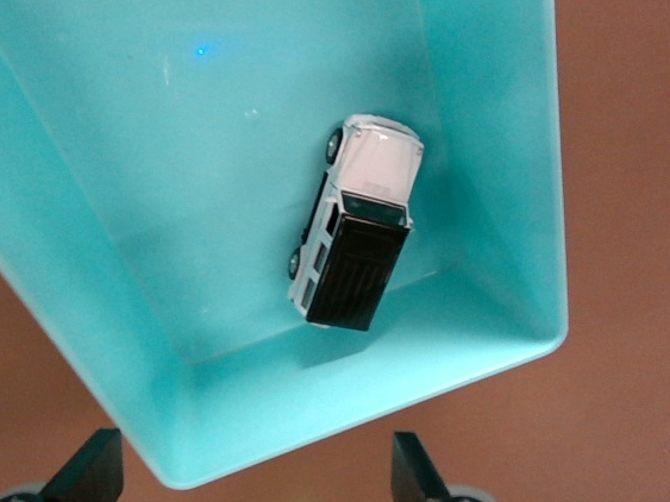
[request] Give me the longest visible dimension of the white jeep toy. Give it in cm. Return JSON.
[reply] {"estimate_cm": 12.8}
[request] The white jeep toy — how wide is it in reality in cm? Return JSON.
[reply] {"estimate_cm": 6.0}
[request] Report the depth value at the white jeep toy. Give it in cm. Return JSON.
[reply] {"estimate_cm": 26.8}
